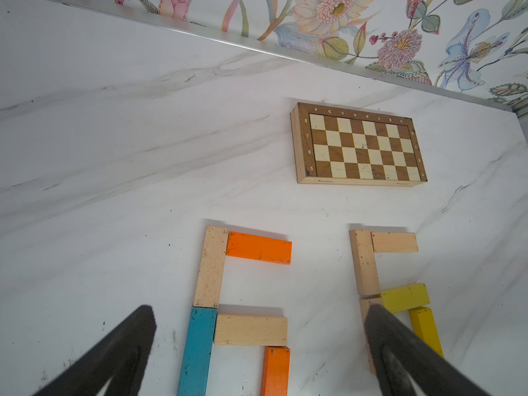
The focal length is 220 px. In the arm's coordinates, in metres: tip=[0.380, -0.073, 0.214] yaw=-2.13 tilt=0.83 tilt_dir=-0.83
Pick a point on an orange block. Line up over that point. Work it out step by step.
Orange block: pixel (247, 246)
Spot straight below the gripper: (218, 288)
Error right in the image: about 0.035 m
Error up in the image: about 0.047 m
Image right, in the arm's axes = (cos(yaw), sin(yaw)) = (cos(-2.13), sin(-2.13)) = (-0.531, -0.848)
Image up, in the arm's axes = (-sin(yaw), cos(yaw)) = (0.848, -0.531)
Move = error right * image right + error up * image up = 0.035 * (-0.531, -0.848) + 0.047 * (0.848, -0.531) = (0.021, -0.055) m
New position = tip + move = (0.380, -0.073) + (0.021, -0.055) = (0.401, -0.128) m
Distance to move = sqrt(0.021^2 + (-0.055)^2) = 0.059 m
Lined up before moving (within 0.02 m)? 0.059 >= 0.02, so no
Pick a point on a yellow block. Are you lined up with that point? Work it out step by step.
Yellow block: pixel (421, 315)
Spot straight below the gripper: (218, 288)
Error right in the image: about 0.306 m
Error up in the image: about -0.043 m
Image right, in the arm's axes = (cos(yaw), sin(yaw)) = (cos(-2.13), sin(-2.13)) = (-0.531, -0.848)
Image up, in the arm's axes = (-sin(yaw), cos(yaw)) = (0.848, -0.531)
Move = error right * image right + error up * image up = 0.306 * (-0.531, -0.848) + (-0.043) * (0.848, -0.531) = (-0.199, -0.237) m
New position = tip + move = (0.380, -0.073) + (-0.199, -0.237) = (0.181, -0.310) m
Distance to move = sqrt((-0.199)^2 + (-0.237)^2) = 0.309 m
Lined up (within 0.02 m)? 0.309 >= 0.02, so no
